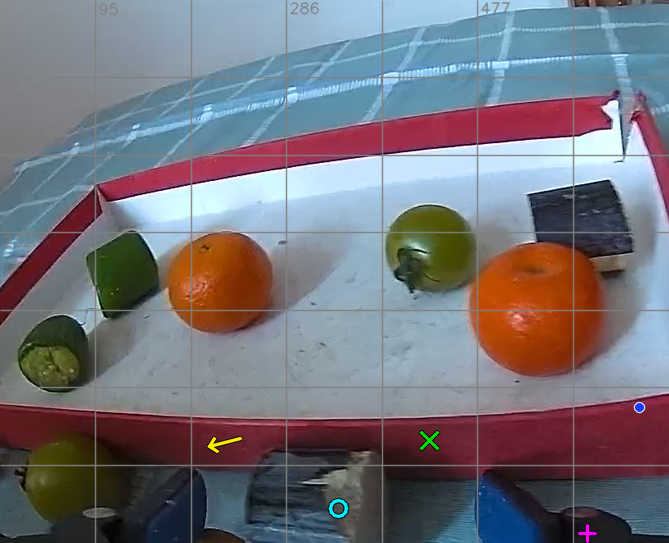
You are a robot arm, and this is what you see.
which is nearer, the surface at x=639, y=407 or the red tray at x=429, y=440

surface at x=639, y=407

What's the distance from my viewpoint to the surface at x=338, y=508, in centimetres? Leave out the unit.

13.3

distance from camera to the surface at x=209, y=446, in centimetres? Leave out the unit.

17.8

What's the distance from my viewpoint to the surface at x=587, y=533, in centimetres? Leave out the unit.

8.2

